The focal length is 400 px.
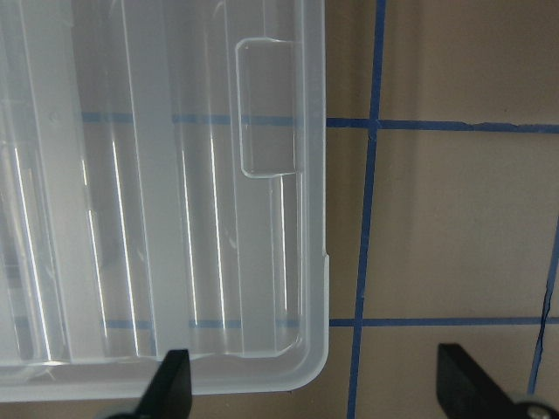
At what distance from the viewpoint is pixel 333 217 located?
465 mm

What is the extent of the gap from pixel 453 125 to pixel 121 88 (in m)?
0.361

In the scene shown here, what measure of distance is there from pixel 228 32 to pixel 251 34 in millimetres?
23

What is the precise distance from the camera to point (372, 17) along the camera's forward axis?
421mm

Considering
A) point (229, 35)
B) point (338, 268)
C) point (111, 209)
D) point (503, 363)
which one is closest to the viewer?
point (229, 35)

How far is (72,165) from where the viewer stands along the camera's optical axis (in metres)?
0.430

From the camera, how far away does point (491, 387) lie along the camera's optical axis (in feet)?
0.380

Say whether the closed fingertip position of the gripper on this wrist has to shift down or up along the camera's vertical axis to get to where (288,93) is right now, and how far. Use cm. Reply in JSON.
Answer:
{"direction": "up", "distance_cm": 18.1}

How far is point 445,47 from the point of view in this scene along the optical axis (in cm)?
43.2

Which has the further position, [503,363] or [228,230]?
[503,363]

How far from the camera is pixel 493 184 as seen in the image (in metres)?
0.467

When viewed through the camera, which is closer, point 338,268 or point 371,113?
point 371,113

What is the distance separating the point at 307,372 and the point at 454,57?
0.357m

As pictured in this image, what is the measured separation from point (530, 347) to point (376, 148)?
0.333 meters

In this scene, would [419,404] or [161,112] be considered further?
[419,404]

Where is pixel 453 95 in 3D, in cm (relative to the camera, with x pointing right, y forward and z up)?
(18.5, 44.3, 12.2)

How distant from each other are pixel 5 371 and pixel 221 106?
1.021ft

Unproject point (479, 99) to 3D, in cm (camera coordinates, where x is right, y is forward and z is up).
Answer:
(21.5, 44.5, 11.9)

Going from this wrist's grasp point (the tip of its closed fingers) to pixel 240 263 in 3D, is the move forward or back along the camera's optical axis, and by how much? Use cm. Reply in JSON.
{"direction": "forward", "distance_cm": 31.1}

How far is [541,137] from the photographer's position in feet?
1.503

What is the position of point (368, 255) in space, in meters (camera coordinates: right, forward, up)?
(0.098, 0.477, -0.057)

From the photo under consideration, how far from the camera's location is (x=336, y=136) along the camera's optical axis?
44.6 cm

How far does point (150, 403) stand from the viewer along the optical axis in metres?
0.111

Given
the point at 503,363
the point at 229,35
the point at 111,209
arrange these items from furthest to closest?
1. the point at 503,363
2. the point at 111,209
3. the point at 229,35

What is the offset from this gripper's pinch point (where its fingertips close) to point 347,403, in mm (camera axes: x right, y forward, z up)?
(69, 359, -194)

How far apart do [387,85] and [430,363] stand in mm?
347

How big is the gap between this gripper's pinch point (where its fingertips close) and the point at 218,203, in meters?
0.313
